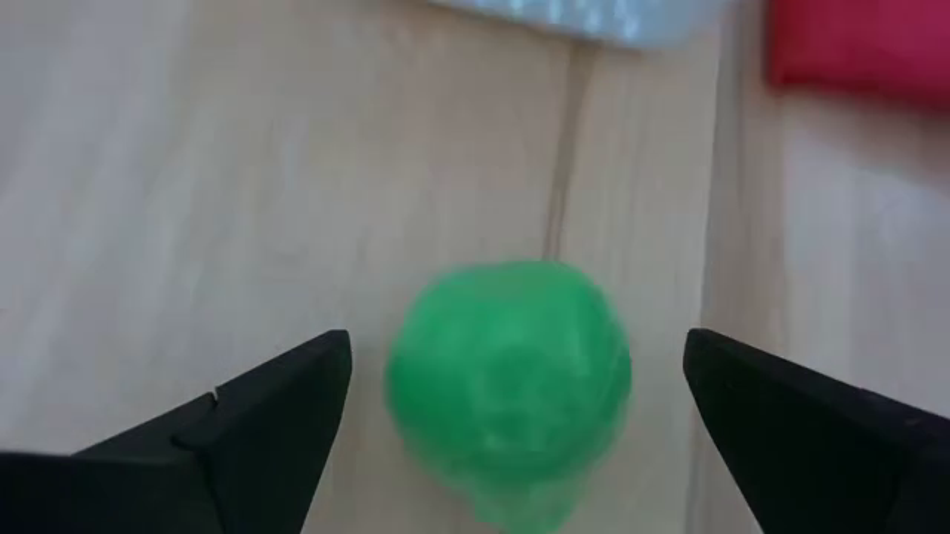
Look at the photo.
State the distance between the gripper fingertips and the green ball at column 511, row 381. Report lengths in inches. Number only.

0.6

